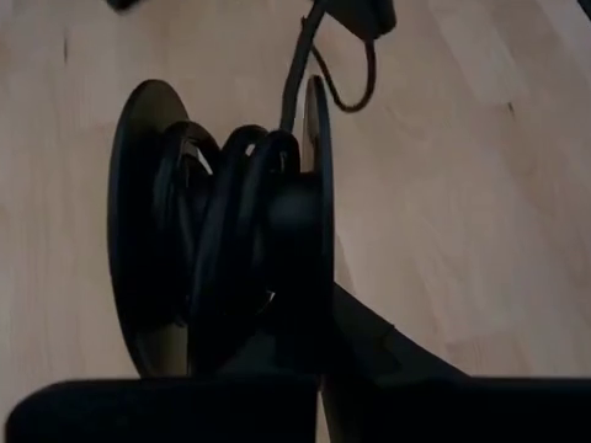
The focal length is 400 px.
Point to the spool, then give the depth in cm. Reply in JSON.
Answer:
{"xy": [219, 239], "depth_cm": 9.8}

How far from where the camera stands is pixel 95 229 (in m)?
0.27

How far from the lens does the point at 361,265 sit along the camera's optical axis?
10.21 inches

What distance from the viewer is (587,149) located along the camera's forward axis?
290 millimetres

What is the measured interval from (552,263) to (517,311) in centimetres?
4.1

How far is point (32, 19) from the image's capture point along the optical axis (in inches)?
12.97

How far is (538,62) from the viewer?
317 mm

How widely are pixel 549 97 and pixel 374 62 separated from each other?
0.434 ft

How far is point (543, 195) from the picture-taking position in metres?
0.28

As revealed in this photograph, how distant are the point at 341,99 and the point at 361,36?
11.2 centimetres

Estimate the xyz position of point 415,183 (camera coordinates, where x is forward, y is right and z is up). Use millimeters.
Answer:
(280, 82, 26)

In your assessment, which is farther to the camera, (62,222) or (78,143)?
(78,143)

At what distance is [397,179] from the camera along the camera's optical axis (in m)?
0.28

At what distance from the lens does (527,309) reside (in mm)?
251

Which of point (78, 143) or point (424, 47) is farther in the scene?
point (424, 47)

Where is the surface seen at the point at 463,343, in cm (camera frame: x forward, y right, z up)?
(24.3, 10.1, -7.4)

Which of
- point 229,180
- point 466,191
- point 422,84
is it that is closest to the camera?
point 229,180

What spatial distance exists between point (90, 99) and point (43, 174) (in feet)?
0.23
